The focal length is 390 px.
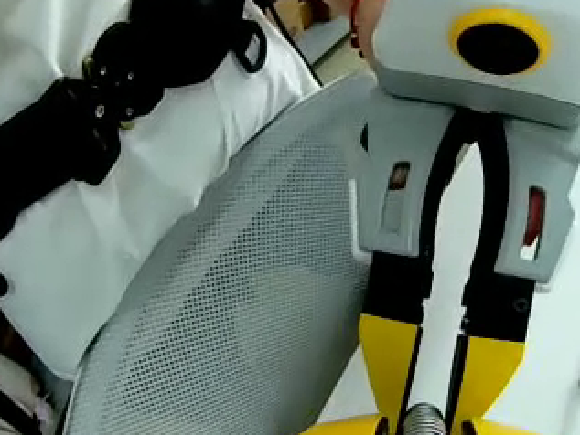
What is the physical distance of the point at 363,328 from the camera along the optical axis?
124 millimetres

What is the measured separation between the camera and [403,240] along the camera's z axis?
12.4 centimetres

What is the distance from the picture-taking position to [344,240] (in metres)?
0.34

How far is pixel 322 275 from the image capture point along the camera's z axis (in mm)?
337

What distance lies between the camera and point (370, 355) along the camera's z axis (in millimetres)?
122

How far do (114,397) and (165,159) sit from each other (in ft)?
0.53

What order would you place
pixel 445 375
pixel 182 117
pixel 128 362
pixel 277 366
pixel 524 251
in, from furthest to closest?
pixel 277 366 > pixel 445 375 > pixel 128 362 > pixel 182 117 > pixel 524 251

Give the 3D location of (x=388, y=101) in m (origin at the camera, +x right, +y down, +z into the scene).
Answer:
(0.034, -0.043, 0.135)

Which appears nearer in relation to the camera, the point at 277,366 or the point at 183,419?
the point at 183,419

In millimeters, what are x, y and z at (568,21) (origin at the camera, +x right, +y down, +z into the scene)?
(61, -49, 66)

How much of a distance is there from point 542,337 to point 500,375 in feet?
0.70

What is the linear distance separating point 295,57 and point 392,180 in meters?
0.20

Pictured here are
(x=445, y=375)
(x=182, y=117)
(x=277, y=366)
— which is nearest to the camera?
(x=182, y=117)

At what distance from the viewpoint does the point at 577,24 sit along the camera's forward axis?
2.58 inches

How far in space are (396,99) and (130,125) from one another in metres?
0.13

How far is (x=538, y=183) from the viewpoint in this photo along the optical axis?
11.1 cm

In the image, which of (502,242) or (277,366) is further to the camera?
(277,366)

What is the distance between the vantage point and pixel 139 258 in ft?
0.73

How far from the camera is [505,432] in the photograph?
8.3 cm

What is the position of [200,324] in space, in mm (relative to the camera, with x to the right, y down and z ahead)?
(-71, 78, 282)

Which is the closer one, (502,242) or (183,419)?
(502,242)

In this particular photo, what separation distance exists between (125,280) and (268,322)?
0.13 m

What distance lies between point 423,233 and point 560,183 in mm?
52
